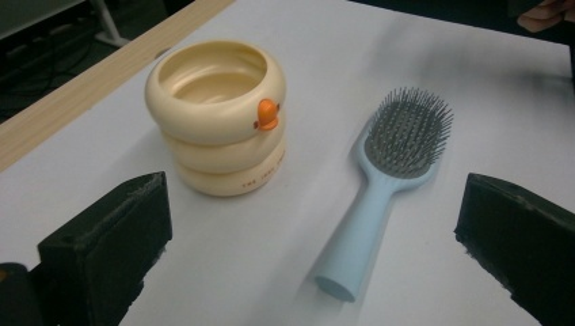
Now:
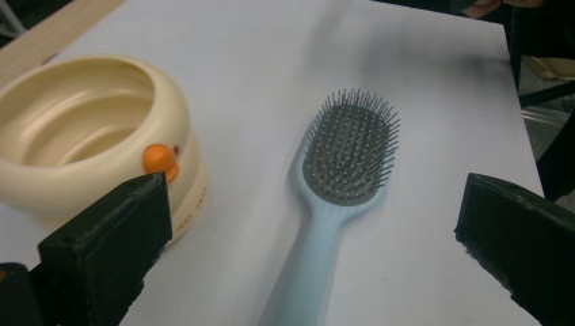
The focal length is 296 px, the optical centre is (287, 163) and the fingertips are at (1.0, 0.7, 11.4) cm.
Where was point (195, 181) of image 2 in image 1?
[280, 142]
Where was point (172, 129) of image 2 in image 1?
[277, 92]
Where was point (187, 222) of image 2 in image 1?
[269, 173]
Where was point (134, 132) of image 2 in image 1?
[253, 90]
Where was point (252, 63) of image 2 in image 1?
[324, 62]
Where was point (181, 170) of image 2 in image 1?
[278, 123]
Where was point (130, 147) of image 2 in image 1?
[247, 100]
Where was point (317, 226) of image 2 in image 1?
[372, 192]
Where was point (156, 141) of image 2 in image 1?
[267, 97]
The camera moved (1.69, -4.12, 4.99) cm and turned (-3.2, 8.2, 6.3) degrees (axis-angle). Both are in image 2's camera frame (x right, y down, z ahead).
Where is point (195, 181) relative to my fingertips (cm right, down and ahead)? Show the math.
Match in image 1: (280, 142)
Lens distortion: small
With the camera's turn undone = (280, 142) rotated by (3.2, -8.2, -6.3) degrees = (234, 128)
Shift in y = 128 − 181 = -53 px
Pixels from centre = 128 − 163 = -35 px
Depth = (focal length × move down − pixels from centre × move ahead) ÷ shift = (296 × (-4.12) − (-35) × 4.99) ÷ (-53) = (-1219.52 − (-174.65)) ÷ (-53) = -1044.87 ÷ (-53) = 19.7 cm
Right of the camera = (x − centre x) × depth ÷ focal length = (195 − 287) × 19.7 ÷ 296 = -6.1 cm
Down from the camera = (y − centre y) × depth ÷ focal length = (181 − 163) × 19.7 ÷ 296 = 1.2 cm
Offset = (right, down, depth) − fingertips = (-6.1, 1.2, 19.7) − (1.0, 0.7, 11.4) = (-7.1, 0.5, 8.3) cm
If I closed now, would that point be between the fingertips? no
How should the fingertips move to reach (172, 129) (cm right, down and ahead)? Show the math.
Match in image 1: (277, 92)
Lens distortion: small
With the camera's turn undone = (277, 92) rotated by (3.2, -8.2, -6.3) degrees = (225, 77)
Shift in x = 225 − 172 = 53 px
Pixels from centre = 225 − 287 = -62 px
Depth = (focal length × move right − pixels from centre × move ahead) ÷ shift = (296 × 1.69 − (-62) × 4.99) ÷ 53 = (500.24 − (-309.38)) ÷ 53 = 809.62 ÷ 53 = 15.3 cm
Right of the camera = (x − centre x) × depth ÷ focal length = (172 − 287) × 15.3 ÷ 296 = -5.9 cm
Down from the camera = (y − centre y) × depth ÷ focal length = (129 − 163) × 15.3 ÷ 296 = -1.8 cm
Offset = (right, down, depth) − fingertips = (-5.9, -1.8, 15.3) − (1.0, 0.7, 11.4) = (-6.9, -2.5, 3.9) cm
If I closed now, would that point be between the fingertips? no
